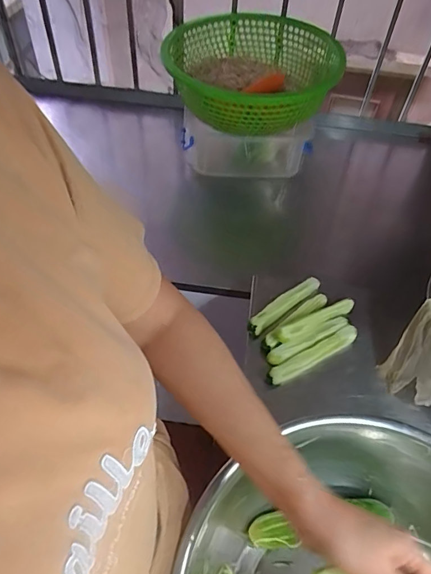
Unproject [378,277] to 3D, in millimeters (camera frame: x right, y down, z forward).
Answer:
(388, -22, 1015)

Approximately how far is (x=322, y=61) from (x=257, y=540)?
1089 millimetres

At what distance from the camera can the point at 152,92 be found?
132.0 centimetres

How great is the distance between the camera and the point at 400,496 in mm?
509

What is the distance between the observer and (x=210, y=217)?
50.63 inches

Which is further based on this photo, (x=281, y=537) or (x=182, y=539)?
(x=281, y=537)

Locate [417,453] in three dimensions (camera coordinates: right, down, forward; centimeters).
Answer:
(23.4, 19.3, 48.7)

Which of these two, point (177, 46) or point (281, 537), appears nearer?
point (281, 537)

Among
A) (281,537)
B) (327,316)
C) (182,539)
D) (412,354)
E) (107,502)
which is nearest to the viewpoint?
(107,502)

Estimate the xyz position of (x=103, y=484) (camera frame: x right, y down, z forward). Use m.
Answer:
(-0.060, 0.106, 0.227)

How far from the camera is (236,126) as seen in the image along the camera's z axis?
1.000 metres

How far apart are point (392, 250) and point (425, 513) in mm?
637

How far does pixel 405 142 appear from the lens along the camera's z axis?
126.8cm

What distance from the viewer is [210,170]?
3.622 feet

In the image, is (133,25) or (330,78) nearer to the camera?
(330,78)

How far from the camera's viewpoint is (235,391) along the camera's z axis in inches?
15.18

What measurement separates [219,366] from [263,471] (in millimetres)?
98

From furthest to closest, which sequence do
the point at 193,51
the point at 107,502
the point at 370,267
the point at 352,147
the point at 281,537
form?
the point at 352,147 → the point at 193,51 → the point at 370,267 → the point at 281,537 → the point at 107,502

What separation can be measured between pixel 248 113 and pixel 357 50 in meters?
1.822

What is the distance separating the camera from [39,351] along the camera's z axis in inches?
7.98

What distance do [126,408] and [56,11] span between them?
4.419 ft

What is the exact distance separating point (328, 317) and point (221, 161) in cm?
53.3

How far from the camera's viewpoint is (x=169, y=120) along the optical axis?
1348 millimetres
